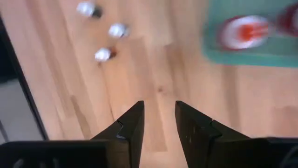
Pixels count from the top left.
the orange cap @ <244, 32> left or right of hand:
Right.
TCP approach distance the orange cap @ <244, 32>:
38 mm.
